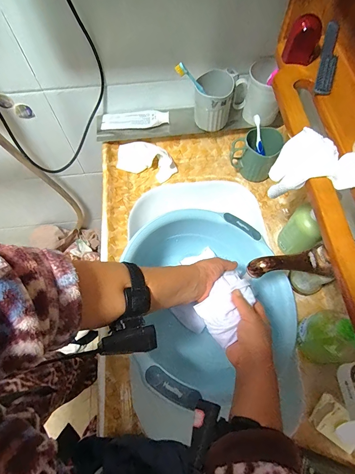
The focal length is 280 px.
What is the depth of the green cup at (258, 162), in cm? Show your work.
Opposite edges: (255, 128), (255, 182)
Real span ≈ 12.9 cm
Span in the image = 182 - 128 = 54 px
Depth = focal length × real span / span in the image = 280 × 12.9 / 54 = 66.9 cm
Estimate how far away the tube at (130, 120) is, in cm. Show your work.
Opposite edges: (101, 123), (169, 117)
Real span ≈ 17.1 cm
Span in the image = √((169 - 101)² + (123 - 117)²) = 68 px
Depth = focal length × real span / span in the image = 280 × 17.1 / 68 = 70.4 cm
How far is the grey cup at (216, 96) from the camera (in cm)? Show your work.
Opposite edges: (218, 68), (207, 132)
Real span ≈ 14.8 cm
Span in the image = √((218 - 207)² + (132 - 68)²) = 65 px
Depth = focal length × real span / span in the image = 280 × 14.8 / 65 = 63.8 cm
